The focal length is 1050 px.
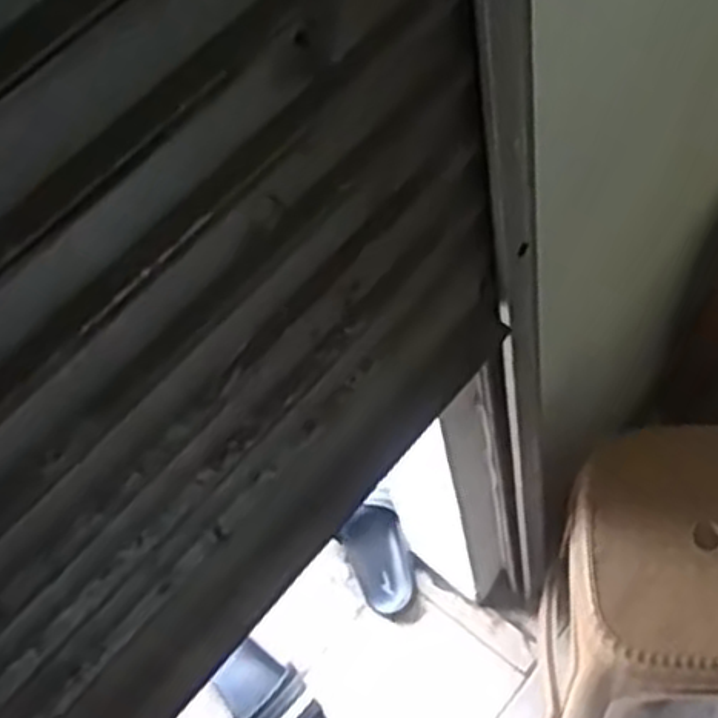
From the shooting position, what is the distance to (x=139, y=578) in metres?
0.648

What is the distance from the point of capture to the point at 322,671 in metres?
1.509

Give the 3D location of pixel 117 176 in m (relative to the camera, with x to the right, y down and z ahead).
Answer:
(-0.094, -0.074, 0.449)

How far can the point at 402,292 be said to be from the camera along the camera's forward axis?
2.337ft

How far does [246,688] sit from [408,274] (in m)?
0.903

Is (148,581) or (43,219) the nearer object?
(43,219)

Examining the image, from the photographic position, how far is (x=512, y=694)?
1.445 meters

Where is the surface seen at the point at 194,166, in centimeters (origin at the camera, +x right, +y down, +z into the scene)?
(-7.0, -8.5, 48.9)

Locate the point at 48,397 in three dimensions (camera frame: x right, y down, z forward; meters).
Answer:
(-0.132, 0.017, 0.494)

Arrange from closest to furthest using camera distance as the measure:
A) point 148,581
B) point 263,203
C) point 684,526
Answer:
point 263,203
point 148,581
point 684,526

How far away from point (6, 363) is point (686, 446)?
0.840 m

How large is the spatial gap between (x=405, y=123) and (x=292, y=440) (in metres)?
0.227

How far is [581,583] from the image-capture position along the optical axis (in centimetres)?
108.9

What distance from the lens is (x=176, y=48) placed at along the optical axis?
17.31 inches

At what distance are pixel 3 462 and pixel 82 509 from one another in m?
0.077

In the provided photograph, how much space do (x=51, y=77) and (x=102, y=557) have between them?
0.962 feet

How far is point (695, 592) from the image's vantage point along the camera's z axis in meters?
1.043

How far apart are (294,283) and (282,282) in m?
0.012

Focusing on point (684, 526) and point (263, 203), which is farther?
point (684, 526)

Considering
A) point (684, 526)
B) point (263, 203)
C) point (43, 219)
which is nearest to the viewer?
point (43, 219)

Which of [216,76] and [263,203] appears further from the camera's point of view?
[263,203]

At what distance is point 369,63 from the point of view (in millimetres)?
546

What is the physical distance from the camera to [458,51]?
592 mm
